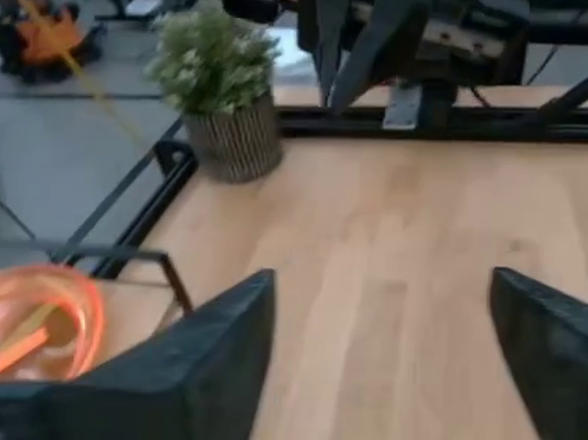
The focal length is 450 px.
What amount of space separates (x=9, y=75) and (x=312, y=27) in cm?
444.0

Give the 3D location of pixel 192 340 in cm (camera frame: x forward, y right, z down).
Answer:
(7.2, -1.5, 1.9)

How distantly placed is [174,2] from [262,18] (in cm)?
477.1

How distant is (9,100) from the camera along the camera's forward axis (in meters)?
3.500

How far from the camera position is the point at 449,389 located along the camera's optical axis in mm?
390

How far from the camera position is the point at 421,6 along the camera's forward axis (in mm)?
240

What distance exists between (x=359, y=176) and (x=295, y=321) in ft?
0.843

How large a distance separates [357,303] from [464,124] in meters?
0.365

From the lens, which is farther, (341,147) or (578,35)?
(578,35)

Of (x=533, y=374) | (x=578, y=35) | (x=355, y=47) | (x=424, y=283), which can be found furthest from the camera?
(x=578, y=35)

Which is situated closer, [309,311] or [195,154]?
[309,311]

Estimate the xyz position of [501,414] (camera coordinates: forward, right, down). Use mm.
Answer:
(364, 176, 166)

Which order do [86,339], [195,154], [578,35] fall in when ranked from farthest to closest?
[578,35] → [195,154] → [86,339]

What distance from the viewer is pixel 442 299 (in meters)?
0.463

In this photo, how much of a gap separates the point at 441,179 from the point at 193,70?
13.94 inches

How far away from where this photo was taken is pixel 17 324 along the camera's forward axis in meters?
0.327

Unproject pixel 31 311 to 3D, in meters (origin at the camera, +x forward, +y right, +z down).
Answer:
(0.330, -0.180, 0.063)

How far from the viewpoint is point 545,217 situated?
1.712 ft

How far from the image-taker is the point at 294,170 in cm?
69.0

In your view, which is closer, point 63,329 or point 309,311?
point 63,329

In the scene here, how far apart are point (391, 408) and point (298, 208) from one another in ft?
0.995

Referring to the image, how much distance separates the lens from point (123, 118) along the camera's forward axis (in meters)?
2.995

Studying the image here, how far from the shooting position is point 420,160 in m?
0.653
